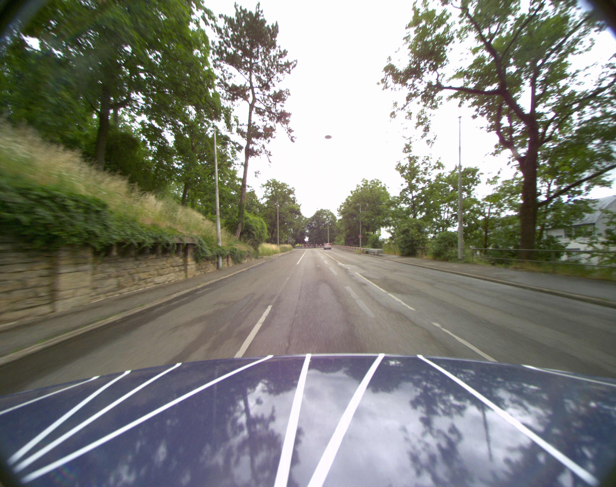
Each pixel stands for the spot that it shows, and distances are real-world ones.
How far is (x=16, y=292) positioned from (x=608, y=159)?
17.1 meters

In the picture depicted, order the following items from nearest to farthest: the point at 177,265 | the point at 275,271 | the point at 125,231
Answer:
the point at 125,231 < the point at 177,265 < the point at 275,271

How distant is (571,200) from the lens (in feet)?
50.8

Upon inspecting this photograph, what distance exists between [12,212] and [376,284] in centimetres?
966

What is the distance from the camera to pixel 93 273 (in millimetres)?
5832

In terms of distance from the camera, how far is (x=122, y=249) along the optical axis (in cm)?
668

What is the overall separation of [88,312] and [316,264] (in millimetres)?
13300

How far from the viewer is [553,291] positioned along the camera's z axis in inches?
257

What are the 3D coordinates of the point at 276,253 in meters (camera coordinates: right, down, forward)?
(-5.13, 1.24, 33.67)

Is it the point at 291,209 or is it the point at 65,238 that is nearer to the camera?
the point at 65,238

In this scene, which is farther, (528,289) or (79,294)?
(528,289)

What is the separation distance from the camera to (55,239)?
472 cm

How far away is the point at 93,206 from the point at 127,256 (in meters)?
1.76

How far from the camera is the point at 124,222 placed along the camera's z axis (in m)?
6.73

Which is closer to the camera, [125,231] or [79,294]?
[79,294]

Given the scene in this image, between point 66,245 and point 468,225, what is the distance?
3389 cm

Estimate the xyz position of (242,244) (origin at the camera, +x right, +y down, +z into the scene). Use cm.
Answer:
(-667, -12, 2160)

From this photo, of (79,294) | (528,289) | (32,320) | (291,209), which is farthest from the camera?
(291,209)

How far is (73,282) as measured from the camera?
5.19 meters

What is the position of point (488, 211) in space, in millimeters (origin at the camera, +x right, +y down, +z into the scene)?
(18205, -3461, 22002)

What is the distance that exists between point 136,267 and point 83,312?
6.77ft

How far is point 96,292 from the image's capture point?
19.2ft

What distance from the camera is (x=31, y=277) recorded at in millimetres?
4517
